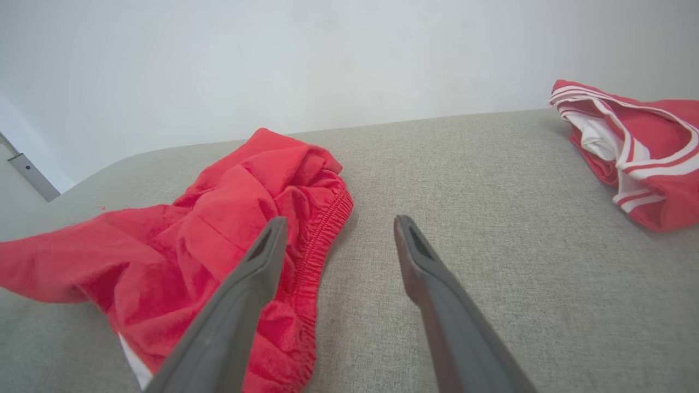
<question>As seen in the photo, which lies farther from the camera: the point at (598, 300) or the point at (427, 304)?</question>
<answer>Of the point at (598, 300) and the point at (427, 304), the more remote from the camera is the point at (598, 300).</answer>
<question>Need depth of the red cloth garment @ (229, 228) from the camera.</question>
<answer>Seen from the camera, the red cloth garment @ (229, 228) lies at a depth of 15.6 cm.</answer>
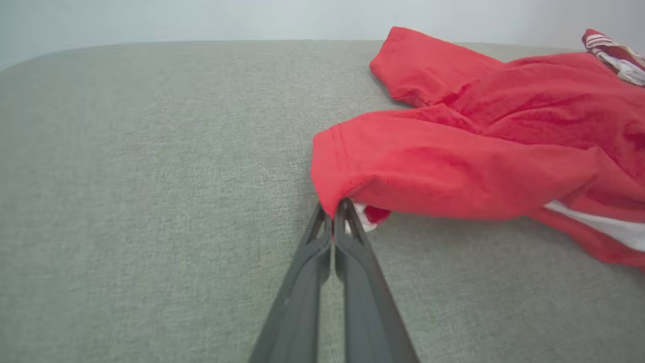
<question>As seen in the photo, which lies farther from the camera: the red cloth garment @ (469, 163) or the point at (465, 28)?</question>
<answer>Of the red cloth garment @ (469, 163) and the point at (465, 28), the more remote from the camera is the point at (465, 28).</answer>
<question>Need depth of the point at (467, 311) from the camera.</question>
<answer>Seen from the camera, the point at (467, 311) lies at a depth of 13.8 cm.</answer>
